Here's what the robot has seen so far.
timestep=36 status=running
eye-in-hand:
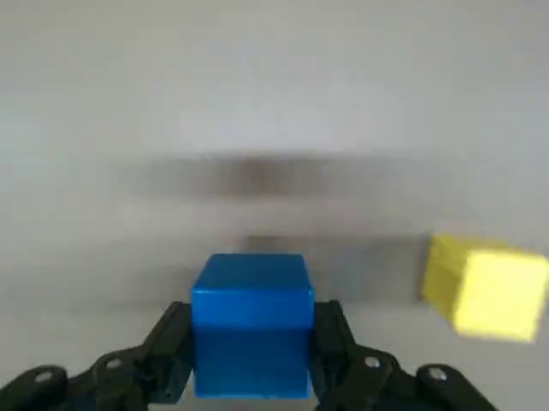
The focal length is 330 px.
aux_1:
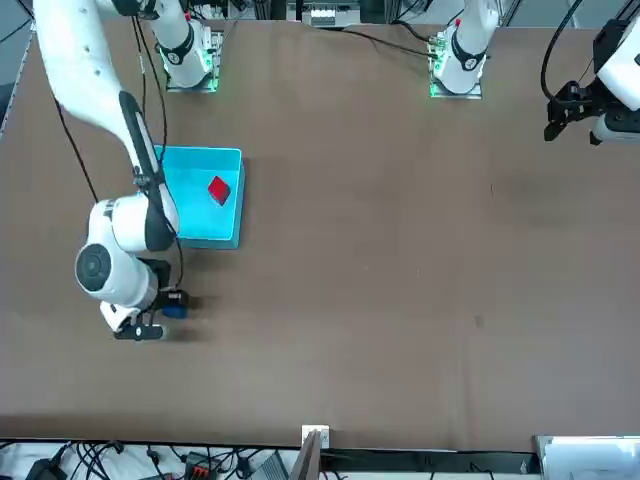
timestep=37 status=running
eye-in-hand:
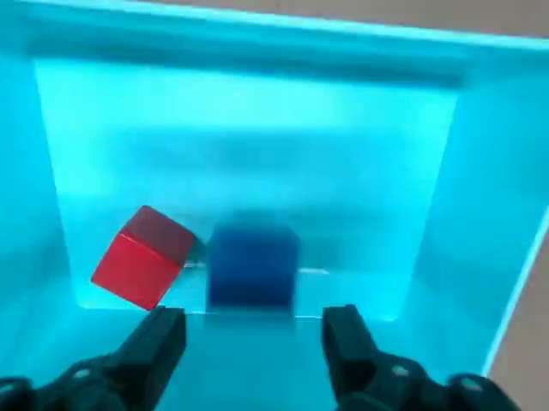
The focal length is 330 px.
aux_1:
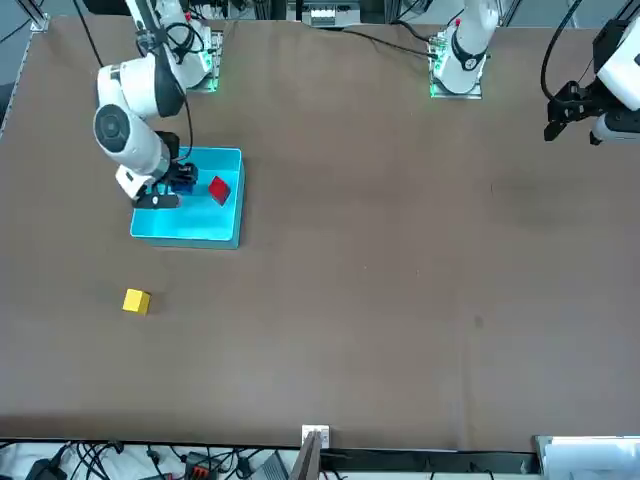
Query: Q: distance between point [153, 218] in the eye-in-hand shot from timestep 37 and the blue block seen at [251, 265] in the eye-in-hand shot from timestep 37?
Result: My estimate is 8.2 cm.
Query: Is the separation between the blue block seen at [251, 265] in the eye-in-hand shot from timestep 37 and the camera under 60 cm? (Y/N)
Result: Y
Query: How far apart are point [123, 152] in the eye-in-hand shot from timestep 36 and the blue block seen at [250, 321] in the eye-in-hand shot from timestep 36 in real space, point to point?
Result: Close to 16.4 cm.
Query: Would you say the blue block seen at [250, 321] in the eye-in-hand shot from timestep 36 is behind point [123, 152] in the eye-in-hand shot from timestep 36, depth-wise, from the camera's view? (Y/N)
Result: N
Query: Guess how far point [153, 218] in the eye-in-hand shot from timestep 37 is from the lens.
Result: I'd say 25.1 cm.
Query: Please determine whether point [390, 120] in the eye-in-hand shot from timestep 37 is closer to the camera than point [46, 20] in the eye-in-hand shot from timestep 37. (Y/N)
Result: N
